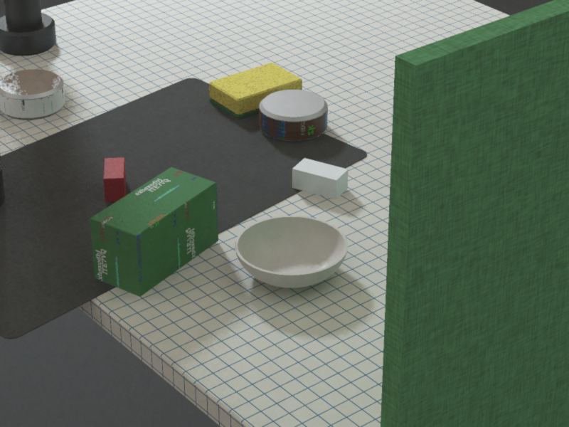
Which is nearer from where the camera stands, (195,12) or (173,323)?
(173,323)

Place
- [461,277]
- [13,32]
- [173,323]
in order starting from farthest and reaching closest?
[13,32], [173,323], [461,277]

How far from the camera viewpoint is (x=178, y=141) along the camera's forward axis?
1.78m

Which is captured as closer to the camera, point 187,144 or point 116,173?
point 116,173

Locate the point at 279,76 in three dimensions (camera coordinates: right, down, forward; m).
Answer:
(-0.006, -0.177, 1.875)

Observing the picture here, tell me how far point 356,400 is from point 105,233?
0.32m

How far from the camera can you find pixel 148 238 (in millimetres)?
1467

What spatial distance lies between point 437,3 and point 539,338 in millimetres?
1078

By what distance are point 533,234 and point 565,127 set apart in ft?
0.29

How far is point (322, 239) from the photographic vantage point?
1551mm

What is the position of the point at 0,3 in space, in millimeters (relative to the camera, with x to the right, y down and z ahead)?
(-826, -609, 4213)

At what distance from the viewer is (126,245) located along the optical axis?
146.5 centimetres

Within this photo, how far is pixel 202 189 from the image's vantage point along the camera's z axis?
5.018ft

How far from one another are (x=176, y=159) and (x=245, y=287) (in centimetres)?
29.2

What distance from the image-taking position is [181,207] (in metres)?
1.50

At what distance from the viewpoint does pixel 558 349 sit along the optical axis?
119.7 cm

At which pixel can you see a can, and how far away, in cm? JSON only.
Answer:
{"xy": [31, 94], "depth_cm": 182.1}

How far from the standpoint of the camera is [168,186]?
5.036 ft
